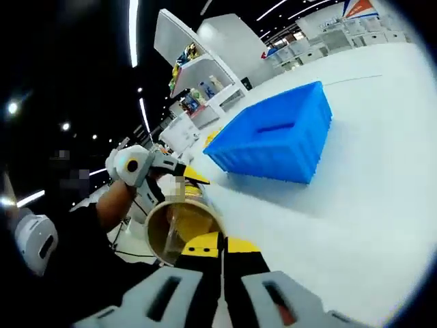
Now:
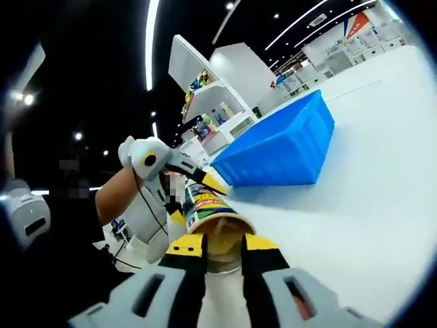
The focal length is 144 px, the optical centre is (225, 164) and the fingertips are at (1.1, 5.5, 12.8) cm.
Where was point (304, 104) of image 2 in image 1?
[302, 99]
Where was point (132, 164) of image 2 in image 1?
[118, 173]
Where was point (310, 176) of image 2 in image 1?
[305, 177]
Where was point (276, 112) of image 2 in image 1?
[270, 97]
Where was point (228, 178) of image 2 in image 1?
[221, 164]
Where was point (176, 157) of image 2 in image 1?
[158, 158]
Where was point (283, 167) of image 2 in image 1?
[278, 164]
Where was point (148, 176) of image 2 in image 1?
[136, 182]
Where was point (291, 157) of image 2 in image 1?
[287, 159]
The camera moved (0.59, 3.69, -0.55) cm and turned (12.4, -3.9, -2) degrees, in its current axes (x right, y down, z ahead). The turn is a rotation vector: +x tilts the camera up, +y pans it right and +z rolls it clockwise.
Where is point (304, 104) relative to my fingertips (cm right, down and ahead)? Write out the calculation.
In image 1: (302, 99)
Lens distortion: too large to triangulate
Depth ≈ 23.3 cm
Right of the camera ≈ 15.2 cm
Down from the camera ≈ -11.6 cm
Offset = (right, down, depth) − fingertips = (15.2, -11.6, 23.3) − (1.1, 5.5, 12.8) = (14.1, -17.1, 10.5) cm
Between the fingers? no
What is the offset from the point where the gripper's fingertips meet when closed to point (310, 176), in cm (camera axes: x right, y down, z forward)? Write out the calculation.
In image 1: (305, 177)
Lens distortion: large, but it has little effect on this depth
Corrected for the turn = (305, 177) rotated by (-12.4, 3.9, 2) degrees = (322, 214)
Shift in y = 214 − 176 = 38 px
Pixels from centre = 214 − 164 = 50 px
Depth = (focal length × move down − pixels from centre × move ahead) ÷ shift = (144 × 3.69 − 50 × (-0.55)) ÷ 38 = (531.36 − (-27.5)) ÷ 38 = 558.86 ÷ 38 = 14.7 cm
Right of the camera ≈ 9.8 cm
Down from the camera ≈ 1.4 cm
Offset = (right, down, depth) − fingertips = (9.8, 1.4, 14.7) − (1.1, 5.5, 12.8) = (8.7, -4.1, 1.9) cm
Between the fingers? no
